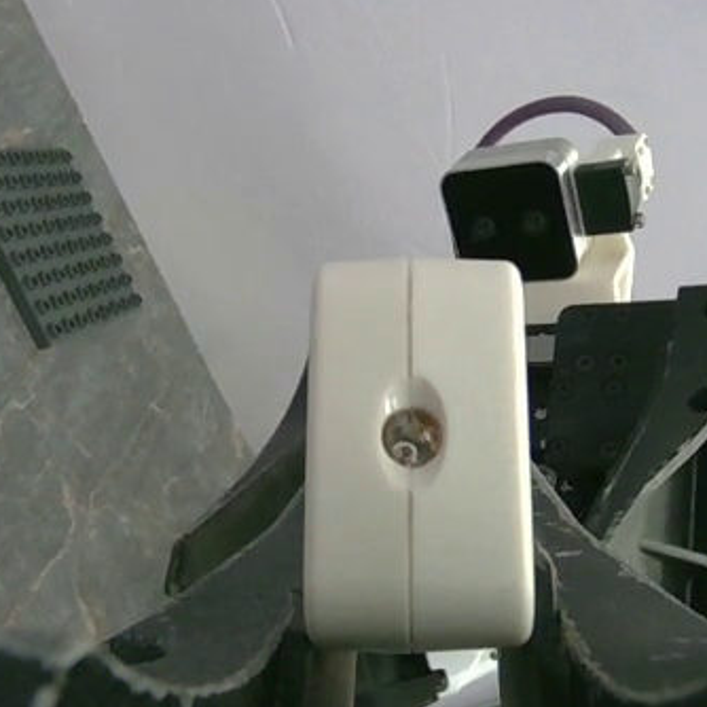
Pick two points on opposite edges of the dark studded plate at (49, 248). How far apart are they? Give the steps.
True size ≈ 12.4 cm
Opposite edges: (2, 150), (88, 325)
Size in the image = √((88 − 2)² + (325 − 150)²) = 195 px
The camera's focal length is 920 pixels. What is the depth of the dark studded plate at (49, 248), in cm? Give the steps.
Depth = focal length × true size / size in the image = 920 × 12.4 / 195 = 58.5 cm
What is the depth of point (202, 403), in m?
0.73
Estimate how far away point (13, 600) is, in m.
0.46
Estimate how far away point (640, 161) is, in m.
0.30
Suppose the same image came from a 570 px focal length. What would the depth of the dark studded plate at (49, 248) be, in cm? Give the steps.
Depth = focal length × true size / size in the image = 570 × 12.4 / 195 = 36.2 cm
